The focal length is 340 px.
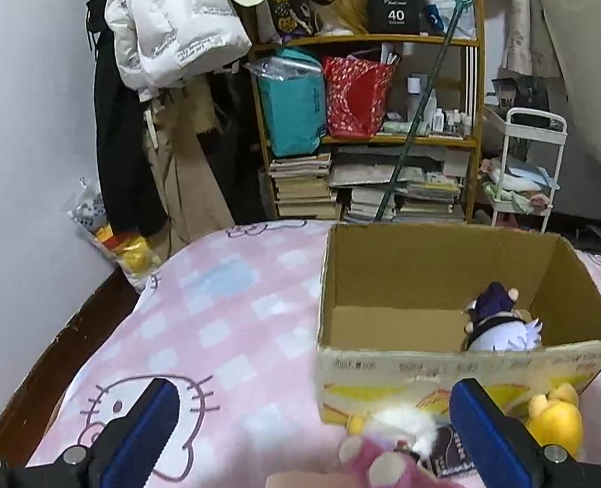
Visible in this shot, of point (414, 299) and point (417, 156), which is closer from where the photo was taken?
point (414, 299)

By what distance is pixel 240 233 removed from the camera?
583mm

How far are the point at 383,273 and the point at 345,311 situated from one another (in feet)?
0.202

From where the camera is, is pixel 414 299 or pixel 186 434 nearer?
pixel 186 434

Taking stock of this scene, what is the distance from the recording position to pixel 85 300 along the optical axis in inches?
41.10

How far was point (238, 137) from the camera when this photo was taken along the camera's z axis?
115.0 centimetres

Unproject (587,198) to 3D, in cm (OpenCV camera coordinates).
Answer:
(124.7, -24.8, 110.8)

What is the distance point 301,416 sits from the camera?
0.878 feet

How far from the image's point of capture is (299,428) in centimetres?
25.8

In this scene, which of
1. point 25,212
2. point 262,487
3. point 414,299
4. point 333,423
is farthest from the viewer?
point 25,212

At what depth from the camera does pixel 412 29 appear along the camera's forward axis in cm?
81.7

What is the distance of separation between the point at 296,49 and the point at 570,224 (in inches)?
51.96

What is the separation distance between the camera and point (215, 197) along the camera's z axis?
109.1 centimetres

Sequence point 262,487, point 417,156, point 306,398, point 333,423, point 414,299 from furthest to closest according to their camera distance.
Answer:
point 417,156 > point 414,299 > point 306,398 > point 333,423 > point 262,487

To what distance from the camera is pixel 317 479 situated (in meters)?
0.183

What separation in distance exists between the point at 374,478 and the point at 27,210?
3.595 feet

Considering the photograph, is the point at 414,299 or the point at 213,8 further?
the point at 213,8

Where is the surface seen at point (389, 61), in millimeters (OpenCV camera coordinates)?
(251, -546, 884)

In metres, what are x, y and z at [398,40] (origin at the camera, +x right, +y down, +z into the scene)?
(0.267, -0.594, 0.830)

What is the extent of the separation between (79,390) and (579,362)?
0.511 meters

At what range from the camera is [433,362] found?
0.621 feet

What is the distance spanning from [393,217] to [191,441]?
1017mm
